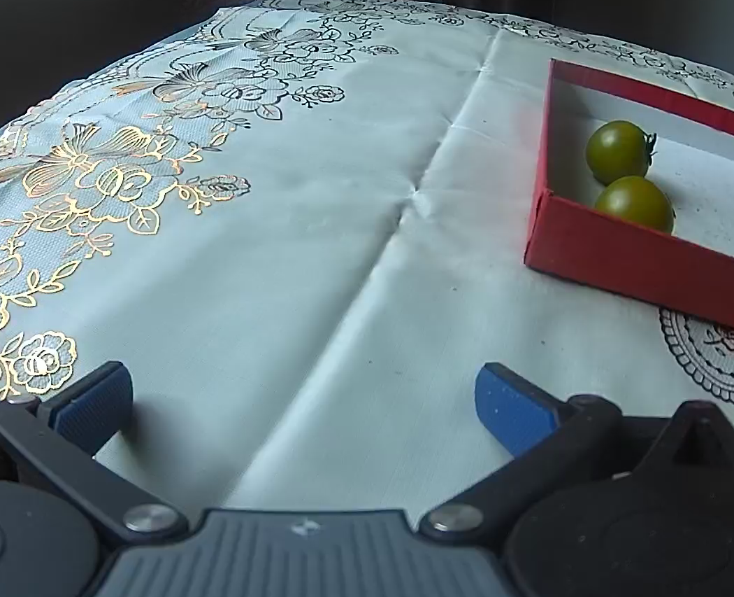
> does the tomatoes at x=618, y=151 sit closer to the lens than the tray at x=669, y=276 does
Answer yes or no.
No.
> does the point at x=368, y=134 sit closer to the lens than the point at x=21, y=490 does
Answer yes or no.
No.
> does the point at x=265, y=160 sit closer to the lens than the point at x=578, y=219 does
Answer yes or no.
No.
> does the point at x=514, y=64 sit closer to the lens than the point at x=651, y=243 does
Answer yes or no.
No.
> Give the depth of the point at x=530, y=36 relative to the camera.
I'd estimate 18.1 inches.
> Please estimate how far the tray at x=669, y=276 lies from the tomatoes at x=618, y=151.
Close to 3.4 inches.
